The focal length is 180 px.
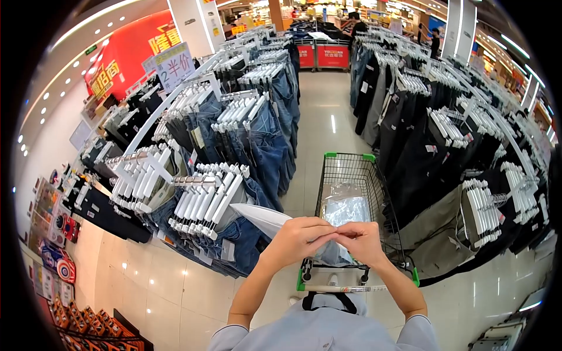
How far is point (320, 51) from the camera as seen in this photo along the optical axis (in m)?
3.06

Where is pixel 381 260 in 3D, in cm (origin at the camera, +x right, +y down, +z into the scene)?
(19.2, 15.4, 31.6)

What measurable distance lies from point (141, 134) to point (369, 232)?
0.86m

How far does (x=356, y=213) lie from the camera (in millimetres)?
1241

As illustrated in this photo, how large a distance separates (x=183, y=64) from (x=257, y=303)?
115.0cm

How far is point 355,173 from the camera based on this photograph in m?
1.29

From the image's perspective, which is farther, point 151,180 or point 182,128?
point 182,128

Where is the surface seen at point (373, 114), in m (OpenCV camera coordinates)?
(0.953, -0.830, 1.760)

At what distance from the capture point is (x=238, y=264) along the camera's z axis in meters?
0.78

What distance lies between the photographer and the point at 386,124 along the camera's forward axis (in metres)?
1.30

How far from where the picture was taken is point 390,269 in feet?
1.02

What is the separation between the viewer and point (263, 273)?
32.7 cm

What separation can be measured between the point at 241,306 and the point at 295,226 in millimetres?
258

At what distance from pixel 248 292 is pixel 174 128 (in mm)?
942

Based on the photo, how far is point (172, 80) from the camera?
64.6 centimetres

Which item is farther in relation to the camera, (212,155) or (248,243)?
(212,155)

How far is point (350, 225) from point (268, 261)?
17.4 cm

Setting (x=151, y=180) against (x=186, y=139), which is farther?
(x=186, y=139)

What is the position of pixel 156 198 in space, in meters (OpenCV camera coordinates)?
(-0.483, 0.042, 0.519)

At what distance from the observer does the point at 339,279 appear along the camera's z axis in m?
1.37

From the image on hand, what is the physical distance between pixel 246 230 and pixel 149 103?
2.40 metres
